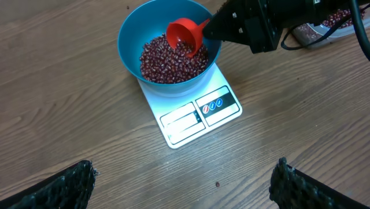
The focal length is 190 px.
Check whether the end effector's approach axis comes within 50 mm of the scale at column 191, row 118.
No.
Measured only along the gripper's pointing direction, how far away from the fingertips is the scale at column 191, row 118 (mm)? Leave out the unit.
228
